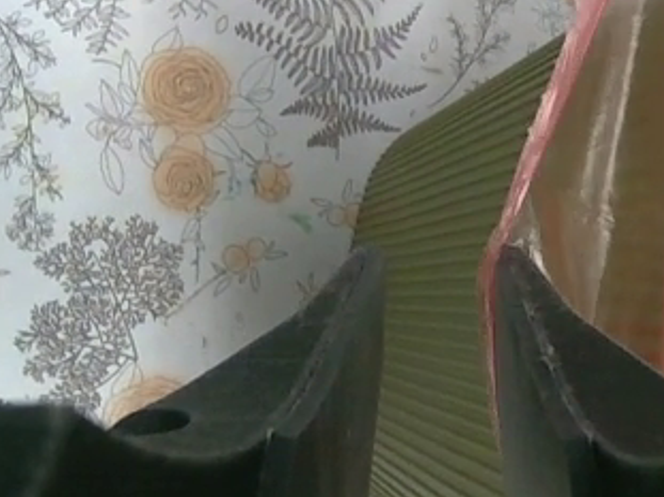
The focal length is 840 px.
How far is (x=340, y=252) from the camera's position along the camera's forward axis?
16.04 inches

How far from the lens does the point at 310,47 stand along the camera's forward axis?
40.7 cm

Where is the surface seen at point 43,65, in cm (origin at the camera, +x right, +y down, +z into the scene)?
(-12.2, -7.9, 37.0)

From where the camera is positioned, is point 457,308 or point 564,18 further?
point 564,18

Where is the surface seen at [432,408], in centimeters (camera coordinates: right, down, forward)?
(3.4, 5.3, 28.5)

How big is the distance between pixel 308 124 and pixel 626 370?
0.33 metres

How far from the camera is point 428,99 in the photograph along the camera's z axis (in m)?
0.42

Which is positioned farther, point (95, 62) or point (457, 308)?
point (95, 62)

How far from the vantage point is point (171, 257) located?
15.11 inches

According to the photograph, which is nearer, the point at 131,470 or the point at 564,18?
the point at 131,470

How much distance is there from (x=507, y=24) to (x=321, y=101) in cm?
11.7

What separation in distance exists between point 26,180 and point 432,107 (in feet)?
0.63

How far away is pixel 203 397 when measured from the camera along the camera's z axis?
3.37 inches

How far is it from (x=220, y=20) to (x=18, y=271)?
141 mm

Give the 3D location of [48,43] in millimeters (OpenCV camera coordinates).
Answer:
(-121, -89, 371)

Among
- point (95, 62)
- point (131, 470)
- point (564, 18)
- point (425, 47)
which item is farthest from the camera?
point (564, 18)

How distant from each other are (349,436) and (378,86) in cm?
33.2

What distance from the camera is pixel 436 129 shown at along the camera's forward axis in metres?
0.34

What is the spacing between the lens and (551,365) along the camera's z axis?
0.300 ft

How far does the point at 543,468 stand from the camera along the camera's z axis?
0.263 feet

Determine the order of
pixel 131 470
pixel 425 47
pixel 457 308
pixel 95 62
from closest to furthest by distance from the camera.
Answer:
pixel 131 470 < pixel 457 308 < pixel 95 62 < pixel 425 47

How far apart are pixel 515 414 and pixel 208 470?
69 millimetres

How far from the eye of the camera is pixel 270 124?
0.40m
